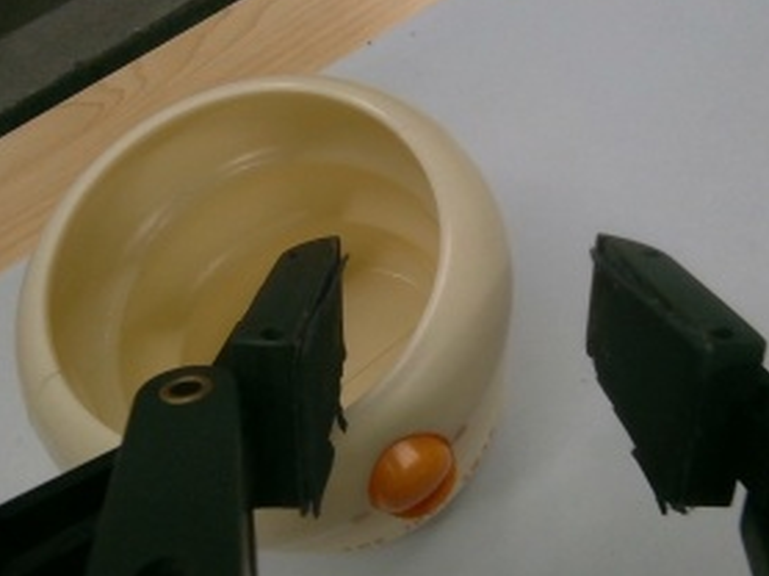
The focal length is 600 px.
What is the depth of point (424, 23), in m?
0.277
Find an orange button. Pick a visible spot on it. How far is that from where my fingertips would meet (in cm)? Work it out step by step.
Where the fingertips would meet: at (455, 289), depth ~ 11.4 cm
Orange button: at (413, 472), depth ~ 9.9 cm
Ahead = object depth - fingertip depth = 9.9 - 11.4 = -1.5 cm
Right of the fingertips ~ -0.8 cm
Down from the fingertips ~ 2.9 cm
Distance = sqrt(ahead**2 + right**2 + down**2) = sqrt((-1.5)**2 + (-0.8)**2 + 2.9**2) = 3.4 cm
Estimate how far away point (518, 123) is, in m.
0.245
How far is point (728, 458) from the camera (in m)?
0.074
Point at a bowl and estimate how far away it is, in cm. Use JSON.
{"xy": [161, 236], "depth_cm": 15.2}
